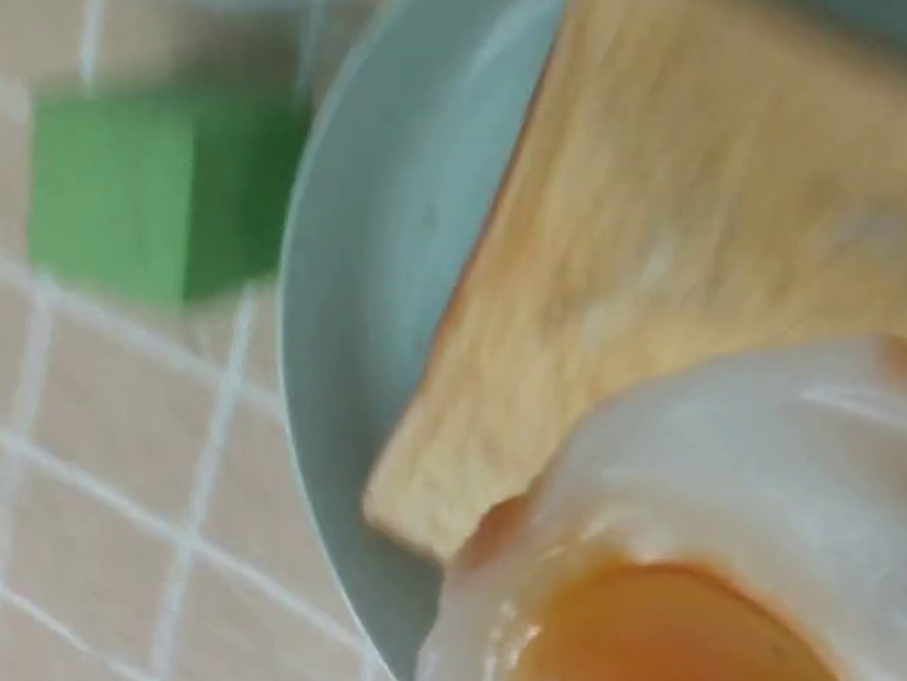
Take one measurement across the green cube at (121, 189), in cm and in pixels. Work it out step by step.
True size ≈ 4.6 cm
Edge pixels: (29, 185), (288, 198)
Size in pixels = √((288 − 29)² + (198 − 185)²) = 259 px
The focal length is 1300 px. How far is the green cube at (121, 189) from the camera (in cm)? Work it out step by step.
Distance = focal length × true size / size in pixels = 1300 × 4.6 / 259 = 23.1 cm
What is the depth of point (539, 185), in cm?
21.1
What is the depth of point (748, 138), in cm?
19.5
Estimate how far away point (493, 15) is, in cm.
22.0
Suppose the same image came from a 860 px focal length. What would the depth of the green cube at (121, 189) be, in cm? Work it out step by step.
Distance = focal length × true size / size in pixels = 860 × 4.6 / 259 = 15.3 cm
